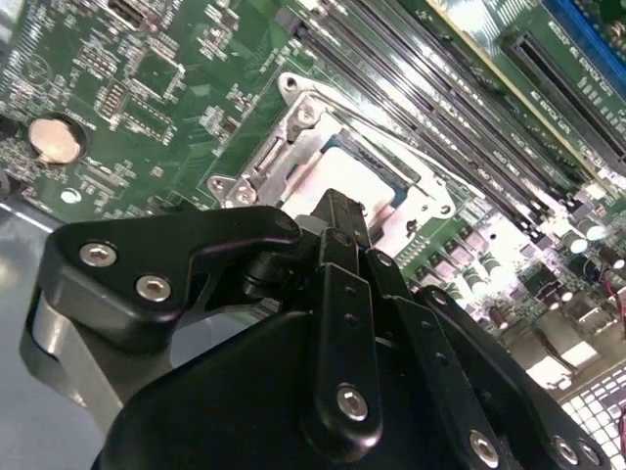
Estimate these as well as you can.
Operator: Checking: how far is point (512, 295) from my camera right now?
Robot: Roughly 0.217 metres
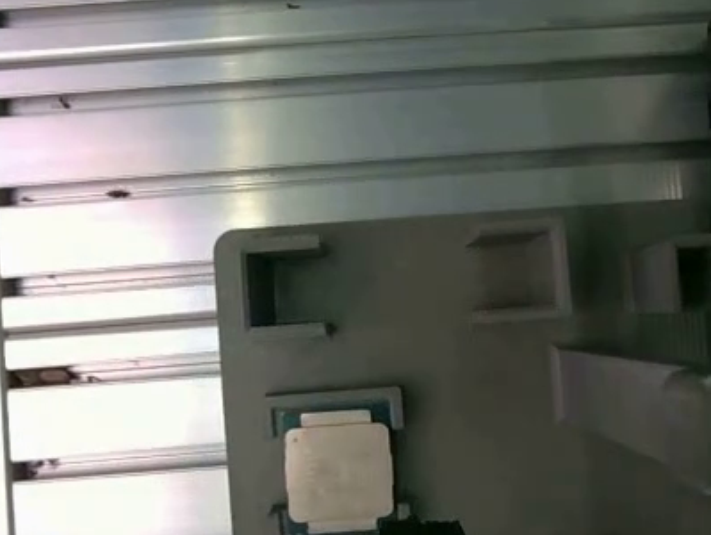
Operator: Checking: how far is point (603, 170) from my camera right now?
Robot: Roughly 0.312 metres
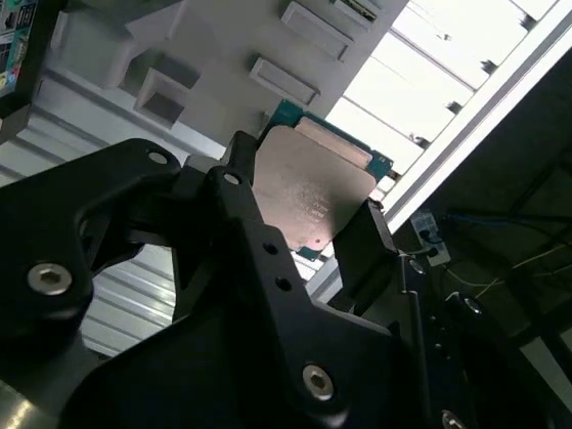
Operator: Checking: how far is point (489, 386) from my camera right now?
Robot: Roughly 0.096 metres
